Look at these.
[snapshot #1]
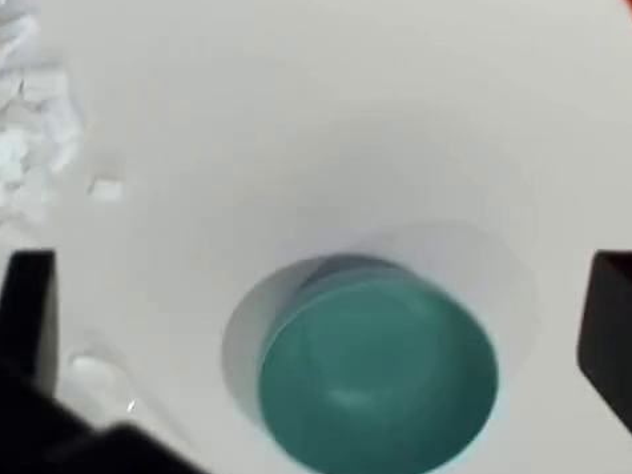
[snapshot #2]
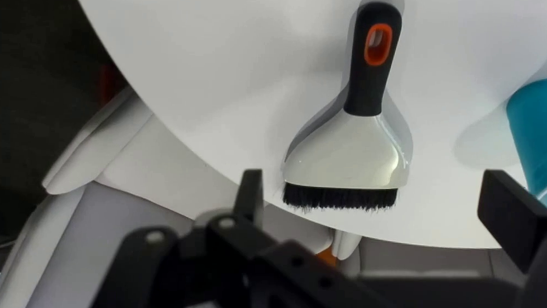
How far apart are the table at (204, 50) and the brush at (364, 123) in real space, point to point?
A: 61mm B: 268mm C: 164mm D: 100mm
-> C
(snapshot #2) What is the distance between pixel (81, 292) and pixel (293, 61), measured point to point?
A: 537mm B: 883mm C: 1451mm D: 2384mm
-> B
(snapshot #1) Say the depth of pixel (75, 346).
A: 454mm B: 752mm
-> B
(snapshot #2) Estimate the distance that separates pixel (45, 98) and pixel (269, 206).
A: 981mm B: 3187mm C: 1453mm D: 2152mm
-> A
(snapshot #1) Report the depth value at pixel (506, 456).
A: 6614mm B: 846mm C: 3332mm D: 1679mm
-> B
